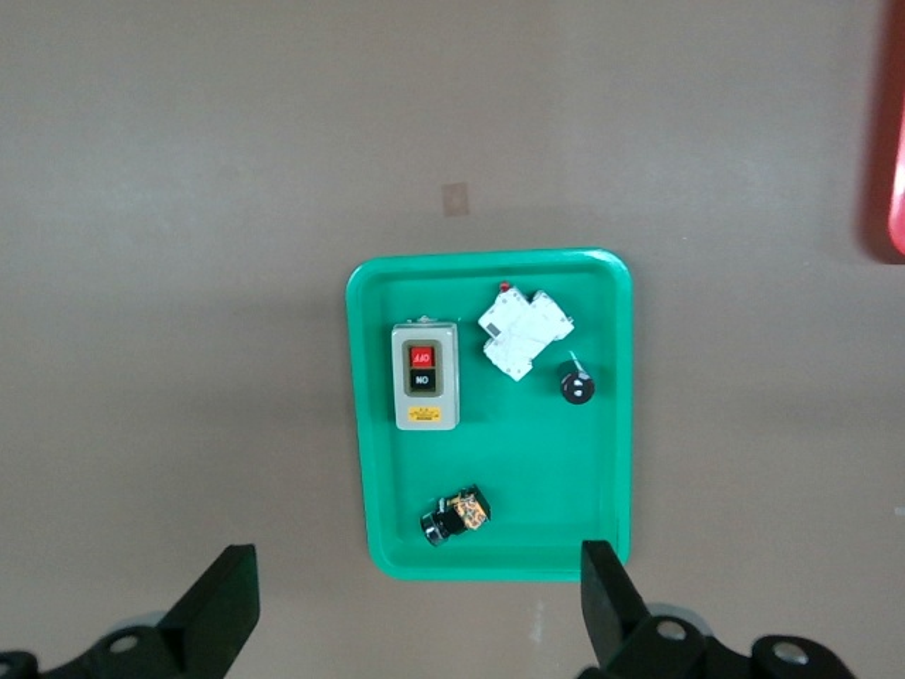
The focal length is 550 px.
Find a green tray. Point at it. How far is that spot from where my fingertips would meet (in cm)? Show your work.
Where the fingertips would meet: pixel (422, 553), depth ≈ 16.4 cm
Green tray: pixel (547, 459), depth ≈ 56.0 cm
Ahead = object depth - fingertip depth = 56.0 - 16.4 = 39.6 cm
Right of the fingertips ≈ 10.3 cm
Down from the fingertips ≈ 5.4 cm
Straight-line distance = √(ahead² + right² + down²) = √(39.6² + 10.3² + 5.4²) = 41.3 cm
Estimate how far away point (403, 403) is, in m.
0.510
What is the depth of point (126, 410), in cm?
59.8
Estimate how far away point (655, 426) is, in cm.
54.5
